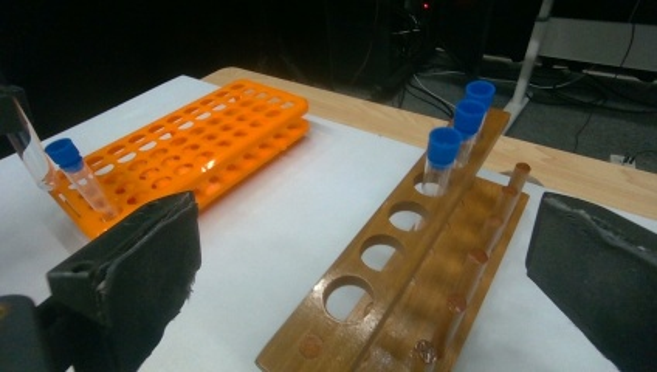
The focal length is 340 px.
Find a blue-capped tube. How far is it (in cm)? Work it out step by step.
Location: (443, 146)
Edges: (426, 159), (452, 164)
Size in the image = √((452 − 426)² + (164 − 159)²) = 26 px
Real size ≈ 1.3 cm
Distance from the camera = focal length × real size / size in the image = 340 × 1.3 / 26 = 17.0 cm
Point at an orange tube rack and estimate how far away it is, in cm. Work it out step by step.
Location: (203, 146)
Edges: (71, 218), (306, 101)
Size in the image = √((306 − 71)² + (218 − 101)²) = 263 px
Real size ≈ 24.2 cm
Distance from the camera = focal length × real size / size in the image = 340 × 24.2 / 263 = 31.3 cm
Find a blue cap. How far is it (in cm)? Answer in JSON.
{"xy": [62, 151], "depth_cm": 21.8}
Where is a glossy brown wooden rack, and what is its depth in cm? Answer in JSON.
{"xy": [402, 329], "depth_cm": 21.0}
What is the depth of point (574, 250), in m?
0.073
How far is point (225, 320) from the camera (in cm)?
24.2
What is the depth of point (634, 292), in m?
0.062
